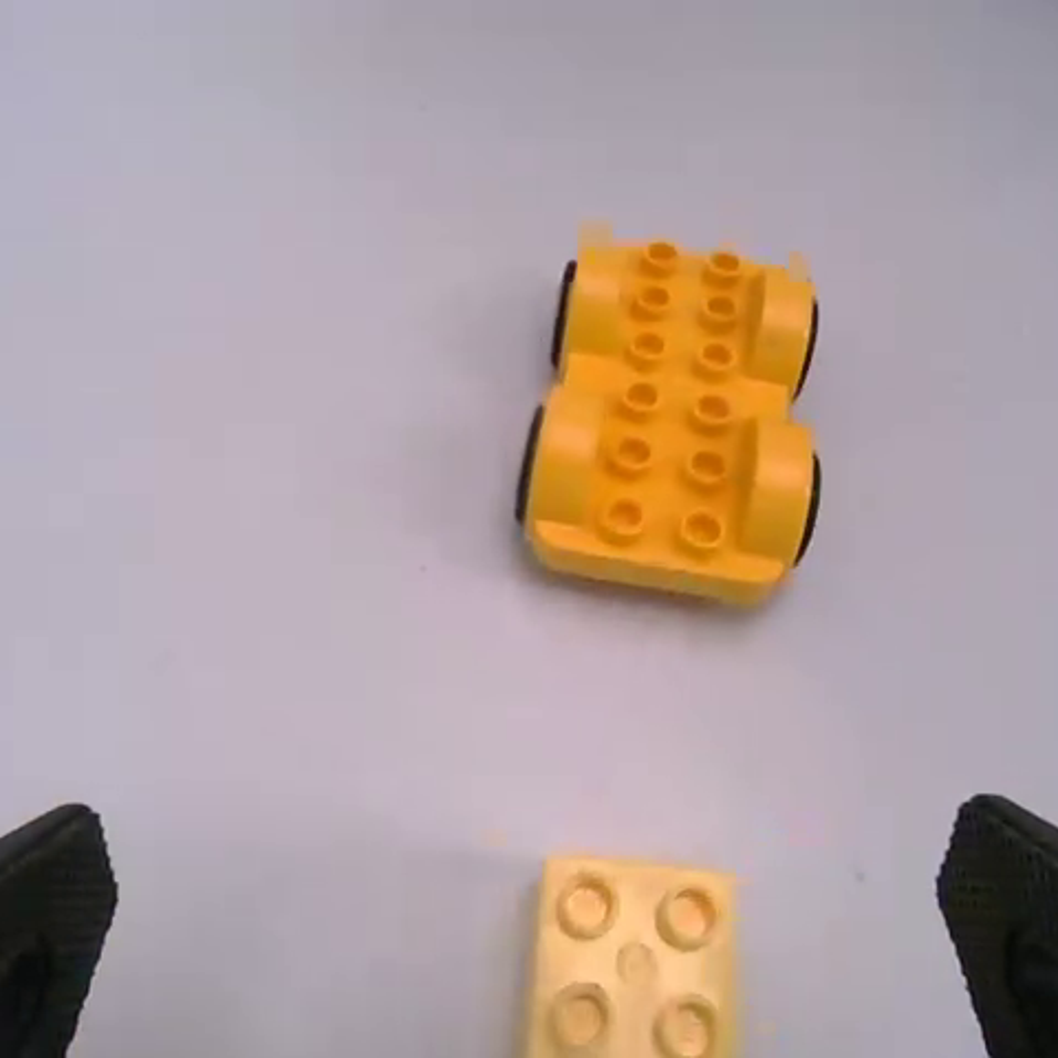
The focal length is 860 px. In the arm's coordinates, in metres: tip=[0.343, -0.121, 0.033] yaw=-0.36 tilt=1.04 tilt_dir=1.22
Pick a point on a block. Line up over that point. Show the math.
Block: pixel (635, 959)
Spot straight below the gripper: (539, 930)
Offset right in the picture ≈ 0.015 m
Offset up in the picture ≈ -0.004 m
Picture right, in the arm's axes = (cos(yaw), sin(yaw)) = (cos(-0.36), sin(-0.36)) = (0.936, -0.352)
Picture up, in the arm's axes = (-sin(yaw), cos(yaw)) = (0.352, 0.936)
Move = offset right · picture right + offset up · picture up = 0.015 · (0.936, -0.352) + (-0.004) · (0.352, 0.936) = (0.013, -0.009) m
New position = tip + move = (0.343, -0.121) + (0.013, -0.009) = (0.356, -0.130) m
Distance to move = √(0.013² + (-0.009)²) = 0.016 m
Lined up before moving (within 0.02 m)? 0.016 < 0.02, so yes
